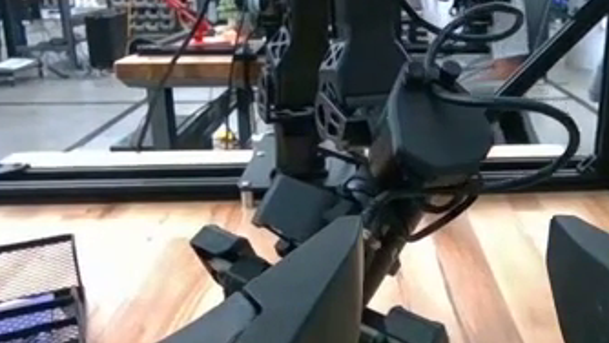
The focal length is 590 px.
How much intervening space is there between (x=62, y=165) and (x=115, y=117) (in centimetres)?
338.3

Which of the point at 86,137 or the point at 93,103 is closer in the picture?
the point at 86,137

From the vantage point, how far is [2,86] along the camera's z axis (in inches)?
202.01

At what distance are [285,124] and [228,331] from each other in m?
0.589

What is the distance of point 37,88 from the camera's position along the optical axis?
16.448 ft

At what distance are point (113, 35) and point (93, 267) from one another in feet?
16.948

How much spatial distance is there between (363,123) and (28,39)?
18.800 feet

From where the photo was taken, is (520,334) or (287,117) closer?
(520,334)

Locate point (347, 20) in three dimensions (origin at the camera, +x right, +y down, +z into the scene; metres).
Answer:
(0.031, -0.105, 0.410)

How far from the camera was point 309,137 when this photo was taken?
0.656 meters

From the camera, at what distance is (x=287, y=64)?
60.7 cm

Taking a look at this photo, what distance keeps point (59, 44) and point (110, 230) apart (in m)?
5.271

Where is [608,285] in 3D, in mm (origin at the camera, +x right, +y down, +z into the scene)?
(42, 16, 77)

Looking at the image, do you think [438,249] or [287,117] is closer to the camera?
[438,249]

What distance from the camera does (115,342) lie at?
0.441 m

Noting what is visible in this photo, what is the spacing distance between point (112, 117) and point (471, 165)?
394.4 centimetres

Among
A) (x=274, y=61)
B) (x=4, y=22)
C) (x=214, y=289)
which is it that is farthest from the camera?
(x=4, y=22)

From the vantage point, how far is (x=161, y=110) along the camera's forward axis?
1.703 meters

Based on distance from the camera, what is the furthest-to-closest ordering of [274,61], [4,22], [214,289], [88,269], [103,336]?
1. [4,22]
2. [274,61]
3. [88,269]
4. [214,289]
5. [103,336]

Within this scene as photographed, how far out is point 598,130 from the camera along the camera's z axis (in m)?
0.618

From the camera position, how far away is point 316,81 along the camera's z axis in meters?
0.616

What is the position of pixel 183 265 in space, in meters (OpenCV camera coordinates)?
(-0.101, 0.081, 0.542)

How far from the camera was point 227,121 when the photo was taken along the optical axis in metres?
2.518
